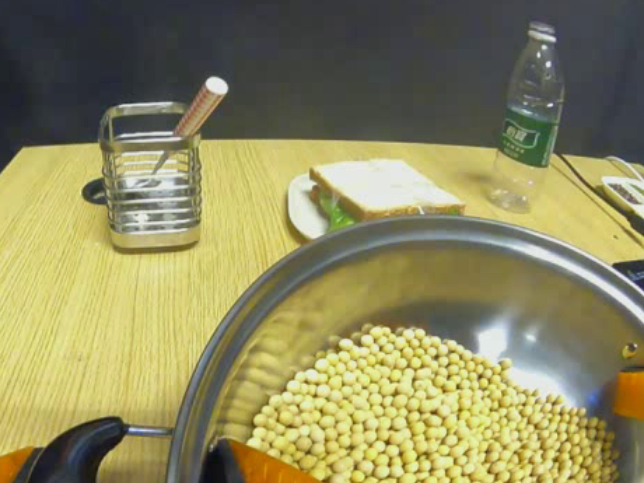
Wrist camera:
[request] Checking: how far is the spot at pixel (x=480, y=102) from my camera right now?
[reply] approx. 579 millimeters
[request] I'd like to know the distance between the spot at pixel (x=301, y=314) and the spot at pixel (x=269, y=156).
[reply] approx. 324 millimeters
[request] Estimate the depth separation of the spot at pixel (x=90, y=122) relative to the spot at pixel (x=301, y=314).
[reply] approx. 266 millimeters
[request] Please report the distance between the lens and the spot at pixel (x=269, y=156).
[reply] approx. 479 millimeters
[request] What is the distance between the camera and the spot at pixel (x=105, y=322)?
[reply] approx. 227 millimeters
